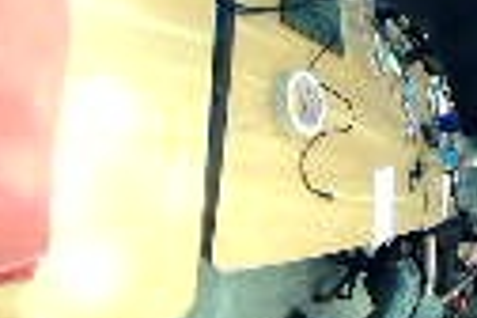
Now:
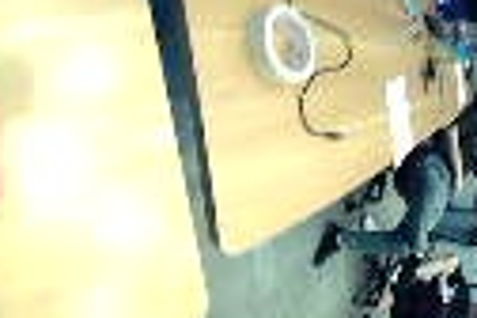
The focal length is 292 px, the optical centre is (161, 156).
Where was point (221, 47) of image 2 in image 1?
[250, 89]
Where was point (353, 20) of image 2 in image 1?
[361, 102]
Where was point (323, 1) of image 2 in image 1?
[339, 79]
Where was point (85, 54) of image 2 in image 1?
[158, 47]
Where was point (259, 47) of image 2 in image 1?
[280, 98]
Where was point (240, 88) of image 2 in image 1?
[257, 127]
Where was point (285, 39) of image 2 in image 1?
[302, 98]
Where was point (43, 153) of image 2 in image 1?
[106, 103]
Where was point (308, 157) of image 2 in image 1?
[300, 206]
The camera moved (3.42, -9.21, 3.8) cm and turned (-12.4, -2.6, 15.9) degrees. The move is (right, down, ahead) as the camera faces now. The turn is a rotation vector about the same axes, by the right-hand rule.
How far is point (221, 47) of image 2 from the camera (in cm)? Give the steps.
Same point in image 1: (250, 89)
Lens distortion: too large to triangulate
Depth ≈ 35.4 cm
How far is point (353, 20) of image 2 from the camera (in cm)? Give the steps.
Same point in image 1: (361, 102)
Lens distortion: too large to triangulate
Depth ≈ 51.0 cm
